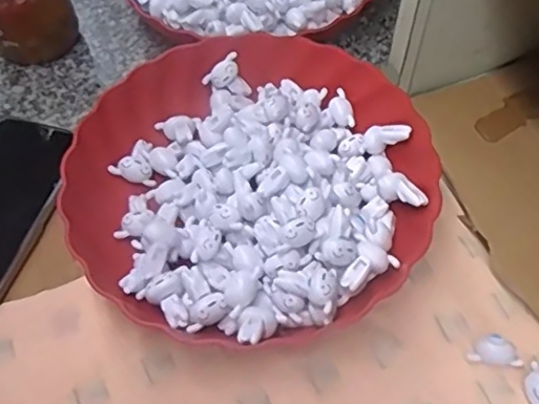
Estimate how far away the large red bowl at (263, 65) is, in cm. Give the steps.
Endpoints: (58, 198), (442, 198)
Actual size ≈ 27.0 cm
Size in the image = 442 - 58 = 384 px
Focal length ≈ 620 px
Distance = focal length * actual size / size in the image = 620 * 27.0 / 384 = 43.6 cm
